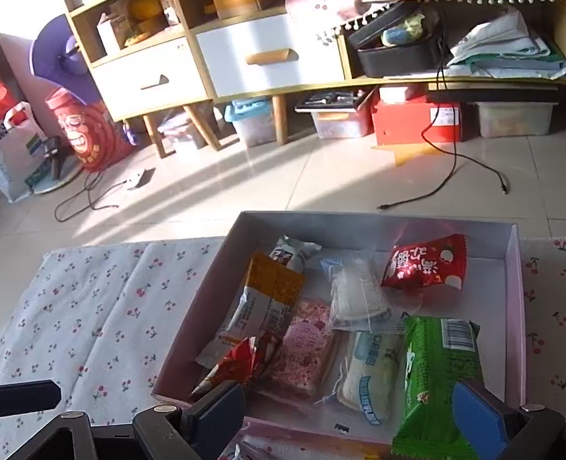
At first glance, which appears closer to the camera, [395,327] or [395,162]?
[395,327]

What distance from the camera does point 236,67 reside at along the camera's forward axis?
106.4 cm

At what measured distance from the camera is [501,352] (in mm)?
278

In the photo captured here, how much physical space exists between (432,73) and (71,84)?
1.107 metres

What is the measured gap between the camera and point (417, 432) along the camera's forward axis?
0.209 metres

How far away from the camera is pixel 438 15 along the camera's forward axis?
2.833ft

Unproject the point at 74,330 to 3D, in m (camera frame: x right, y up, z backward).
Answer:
(-0.236, -0.103, -0.427)

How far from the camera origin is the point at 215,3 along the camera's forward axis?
0.959 meters

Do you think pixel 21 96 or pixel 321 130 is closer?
pixel 321 130

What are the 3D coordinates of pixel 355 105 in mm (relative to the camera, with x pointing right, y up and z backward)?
(173, 312, -1029)

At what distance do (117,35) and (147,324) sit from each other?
105.5 centimetres

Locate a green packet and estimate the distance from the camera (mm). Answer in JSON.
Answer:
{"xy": [438, 375], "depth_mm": 222}

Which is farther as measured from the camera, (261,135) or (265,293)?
(261,135)

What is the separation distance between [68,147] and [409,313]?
1.663m

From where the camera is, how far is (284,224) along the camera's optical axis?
15.66 inches

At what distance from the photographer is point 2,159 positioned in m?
1.502

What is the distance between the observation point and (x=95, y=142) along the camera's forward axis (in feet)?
4.726

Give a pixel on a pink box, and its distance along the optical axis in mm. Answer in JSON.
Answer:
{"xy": [514, 289], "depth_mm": 285}

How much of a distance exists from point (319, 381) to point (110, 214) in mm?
1129
